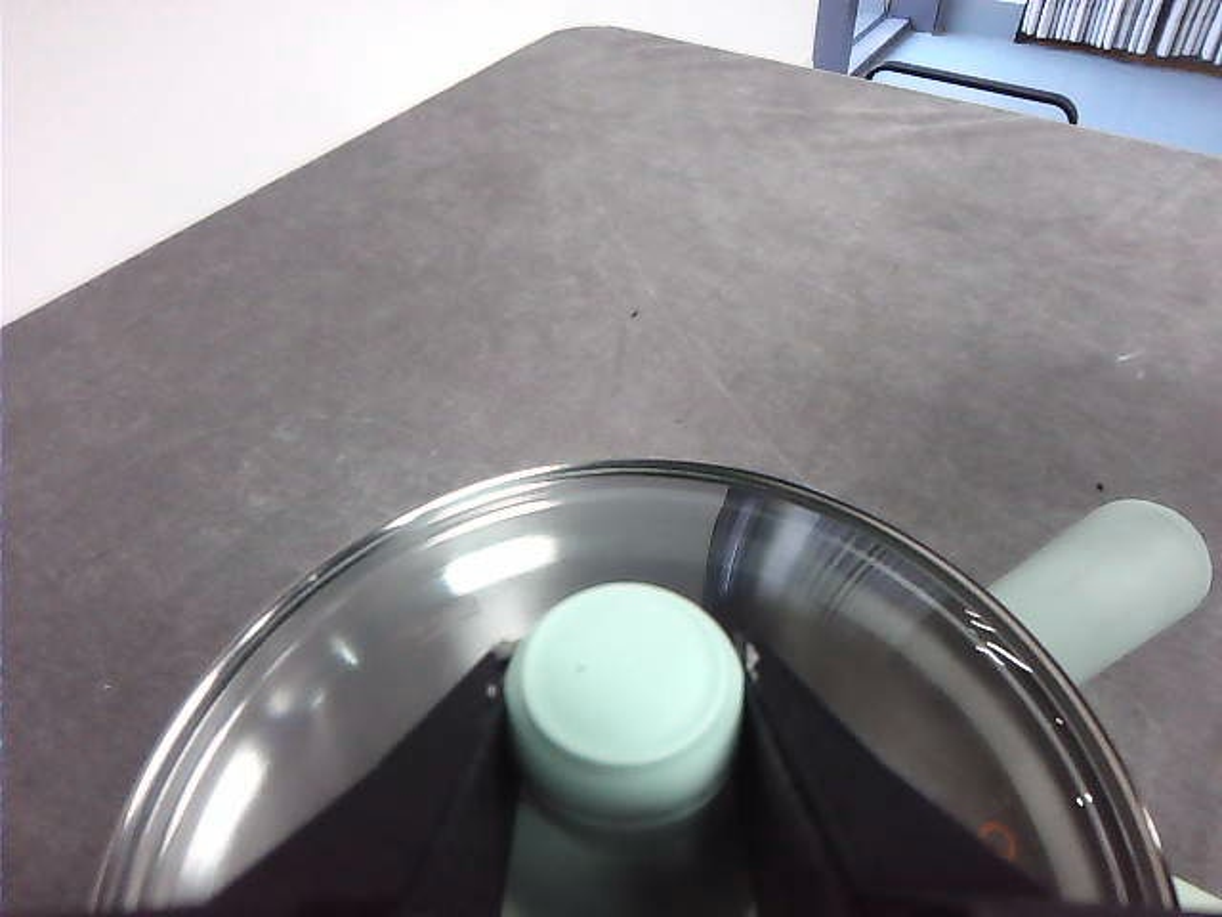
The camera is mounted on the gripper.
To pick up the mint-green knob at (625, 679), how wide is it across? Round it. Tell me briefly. 0.03 m, roughly.
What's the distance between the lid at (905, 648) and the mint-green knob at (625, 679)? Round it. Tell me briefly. Somewhere around 0.08 m.
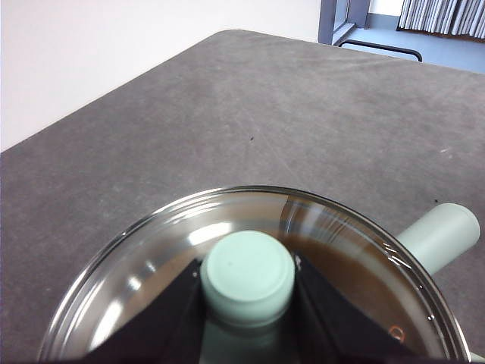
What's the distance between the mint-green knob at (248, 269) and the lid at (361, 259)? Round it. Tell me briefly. Somewhere around 0.08 m.
